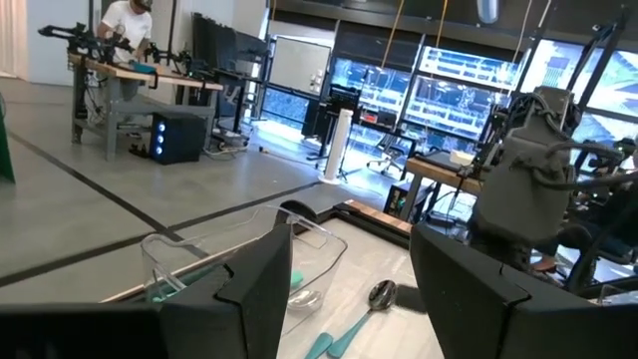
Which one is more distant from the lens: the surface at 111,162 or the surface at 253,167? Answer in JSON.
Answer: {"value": "surface at 253,167"}
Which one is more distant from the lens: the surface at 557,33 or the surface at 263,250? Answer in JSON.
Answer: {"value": "surface at 557,33"}
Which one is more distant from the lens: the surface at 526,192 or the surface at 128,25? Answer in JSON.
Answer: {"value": "surface at 128,25"}
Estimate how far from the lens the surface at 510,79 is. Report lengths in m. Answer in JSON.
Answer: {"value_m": 4.02}
